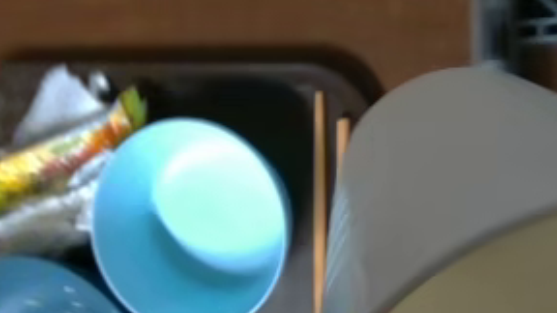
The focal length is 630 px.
Could a parallel gripper set to 11 inches close around the light-blue bowl at x=192, y=205?
A) Yes
B) No
A
Give me the range from the camera to the light-blue bowl at x=192, y=205.
A) 15.6 inches
B) 74.3 inches
C) 34.0 inches
A
